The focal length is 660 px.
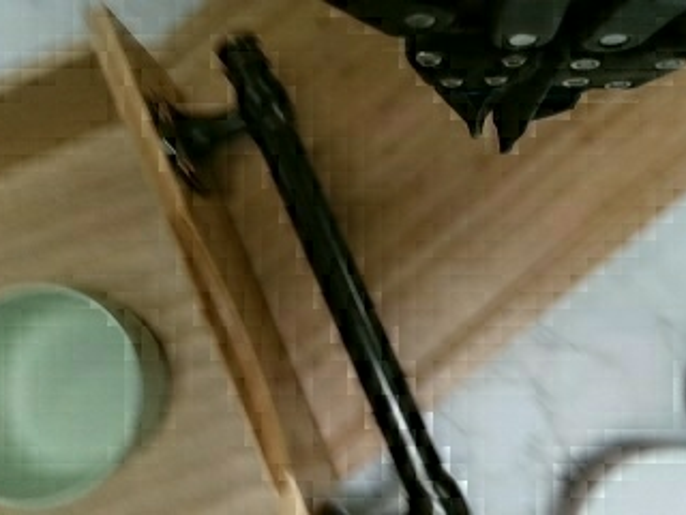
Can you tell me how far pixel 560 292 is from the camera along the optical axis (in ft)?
1.273

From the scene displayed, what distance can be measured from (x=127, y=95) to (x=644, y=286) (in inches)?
12.21

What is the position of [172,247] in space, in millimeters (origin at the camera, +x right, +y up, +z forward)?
(-101, 6, 396)

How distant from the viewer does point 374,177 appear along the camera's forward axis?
15.96 inches

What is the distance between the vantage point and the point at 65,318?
391 millimetres

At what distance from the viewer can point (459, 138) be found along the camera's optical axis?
0.404 metres

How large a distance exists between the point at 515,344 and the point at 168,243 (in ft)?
0.714

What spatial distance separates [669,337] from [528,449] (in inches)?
4.25

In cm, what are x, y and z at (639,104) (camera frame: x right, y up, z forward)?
(18.0, 9.3, 39.6)

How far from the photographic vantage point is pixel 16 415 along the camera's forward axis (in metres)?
0.388

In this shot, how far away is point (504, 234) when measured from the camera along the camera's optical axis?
39.4cm

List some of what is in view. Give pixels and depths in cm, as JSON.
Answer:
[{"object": "cutting board", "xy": [502, 234], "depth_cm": 39.4}, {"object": "long black bar handle", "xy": [331, 258], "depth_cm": 32.8}, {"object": "pale green bowl", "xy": [35, 391], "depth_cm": 39.1}]

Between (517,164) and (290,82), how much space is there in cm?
15.1

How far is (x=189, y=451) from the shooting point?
0.380 m

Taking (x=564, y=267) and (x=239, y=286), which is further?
(x=564, y=267)

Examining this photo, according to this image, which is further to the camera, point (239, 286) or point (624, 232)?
point (624, 232)

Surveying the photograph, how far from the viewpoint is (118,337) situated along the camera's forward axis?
0.391 metres
